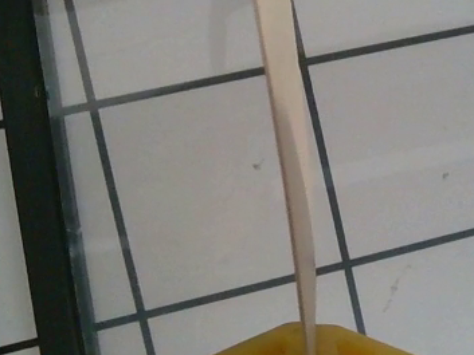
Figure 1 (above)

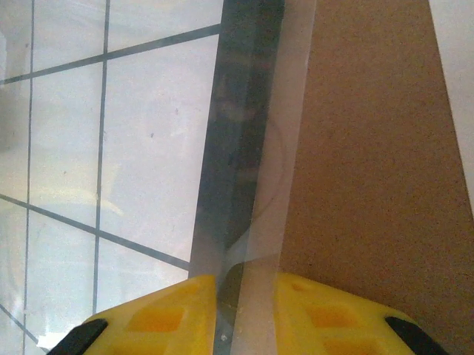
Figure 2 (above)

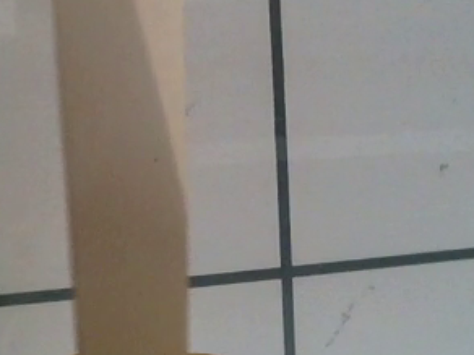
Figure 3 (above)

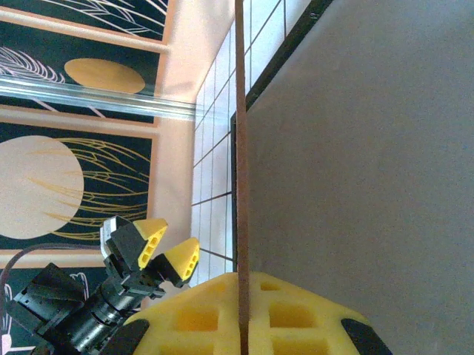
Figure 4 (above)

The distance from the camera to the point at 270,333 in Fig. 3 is 8.7 inches.
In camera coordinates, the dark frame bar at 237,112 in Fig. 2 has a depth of 4.3 inches.
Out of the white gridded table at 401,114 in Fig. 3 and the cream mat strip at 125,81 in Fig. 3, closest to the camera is the cream mat strip.
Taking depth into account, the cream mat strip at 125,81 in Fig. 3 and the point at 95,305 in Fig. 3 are 0.8 inches apart.
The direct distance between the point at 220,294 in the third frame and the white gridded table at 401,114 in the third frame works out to 3.4 inches.
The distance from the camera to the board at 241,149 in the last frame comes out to 3.0 inches.
